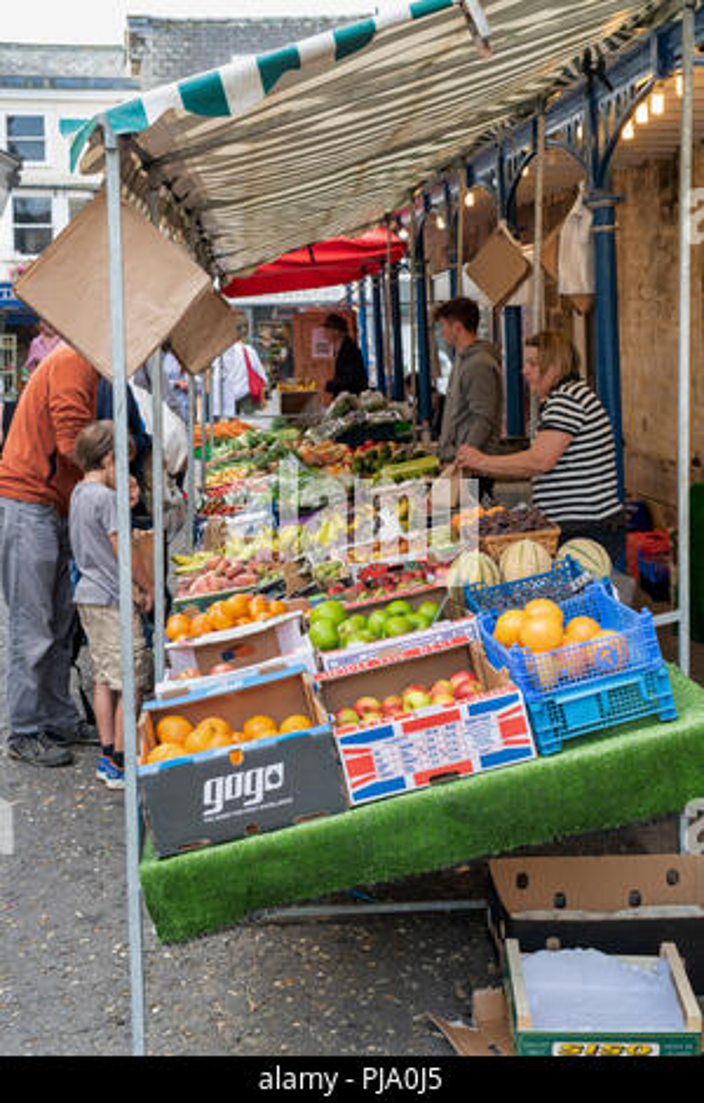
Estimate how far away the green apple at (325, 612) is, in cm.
420.3
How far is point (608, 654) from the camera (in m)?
3.193
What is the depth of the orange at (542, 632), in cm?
338.1
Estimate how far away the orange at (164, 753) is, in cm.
317.1
